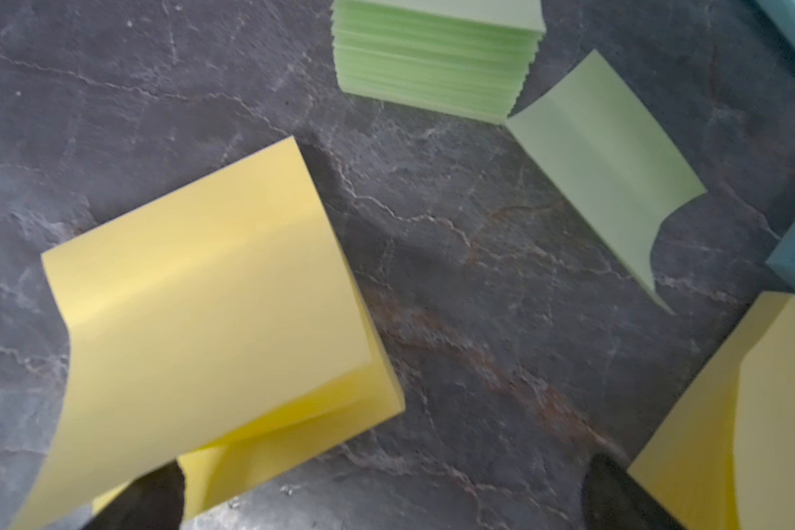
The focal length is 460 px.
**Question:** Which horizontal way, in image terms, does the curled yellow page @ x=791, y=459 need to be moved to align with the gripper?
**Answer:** left

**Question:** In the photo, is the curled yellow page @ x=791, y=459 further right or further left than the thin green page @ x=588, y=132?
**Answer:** right

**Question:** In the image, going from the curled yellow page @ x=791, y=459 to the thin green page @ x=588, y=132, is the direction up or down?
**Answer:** up

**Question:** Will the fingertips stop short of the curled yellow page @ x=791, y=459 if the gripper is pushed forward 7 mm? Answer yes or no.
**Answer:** yes

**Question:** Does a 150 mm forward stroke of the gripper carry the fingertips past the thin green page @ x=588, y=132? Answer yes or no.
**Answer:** yes

